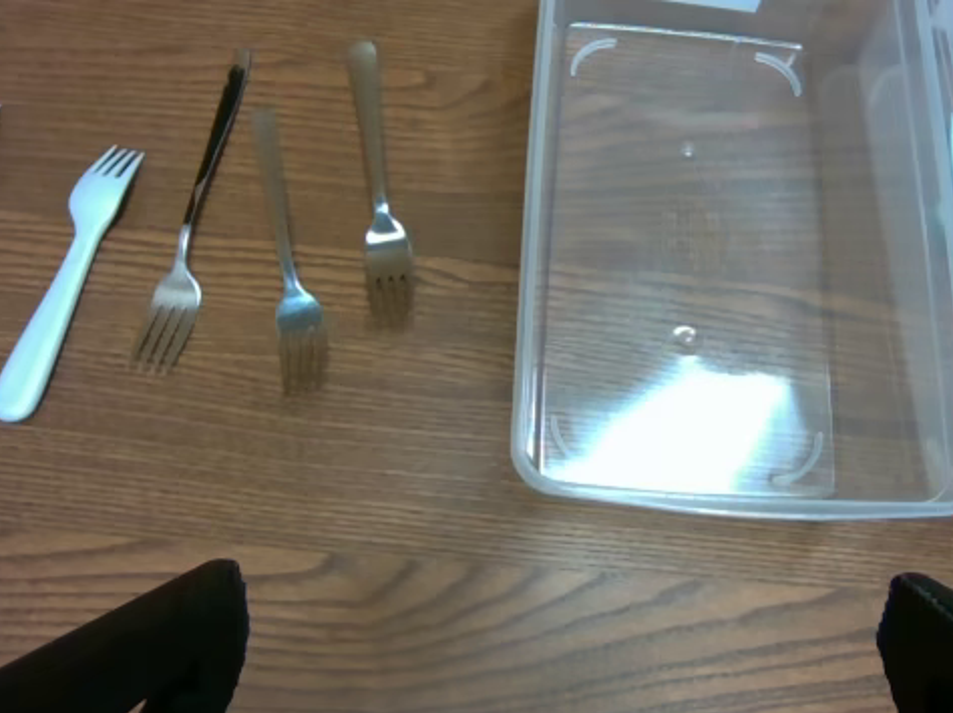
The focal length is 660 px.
Query: Work out how far left or right the metal handle at (x=360, y=57) is from the claw.
Result: 0.125 metres to the left
Query: Test item: indicate whether the metal fork at (x=177, y=294) is located left or right of the gripper.
Result: left
Query: How far away does the metal fork at (x=177, y=294) sit from the point where this was shot?
Result: 0.343 metres
Query: How far does the arm still need to advance before the fingertips are even with the pale fork at (x=389, y=248)?
Result: 0.278 metres
Query: What's the approach distance from the fingertips to the metal handle at (x=360, y=57)?
Result: 0.365 metres
Query: Please tell me how far I should go up or down in the tool frame to center on the metal handle at (x=360, y=57).
Result: 0.066 metres up
